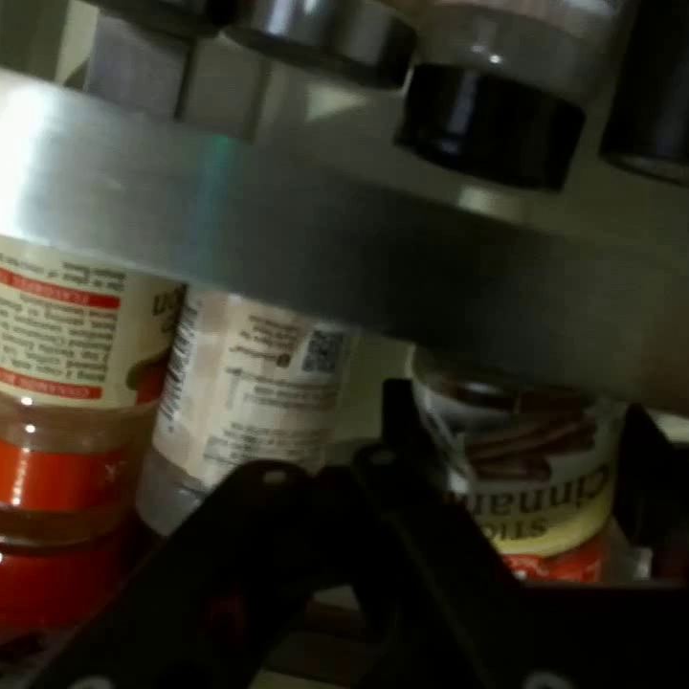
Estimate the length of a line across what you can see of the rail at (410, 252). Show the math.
Actual size: about 2.3 cm
Edge pixels: (388, 334), (426, 199)
Size in the image = sqrt((426 - 388)^2 + (334 - 199)^2) = 140 px
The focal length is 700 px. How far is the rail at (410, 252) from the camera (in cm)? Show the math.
Depth = focal length * actual size / size in the image = 700 * 2.3 / 140 = 11.5 cm
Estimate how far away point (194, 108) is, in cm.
18.5
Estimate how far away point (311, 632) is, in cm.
21.2
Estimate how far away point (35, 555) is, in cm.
16.1
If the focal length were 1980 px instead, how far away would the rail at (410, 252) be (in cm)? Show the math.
Depth = focal length * actual size / size in the image = 1980 * 2.3 / 140 = 32.5 cm
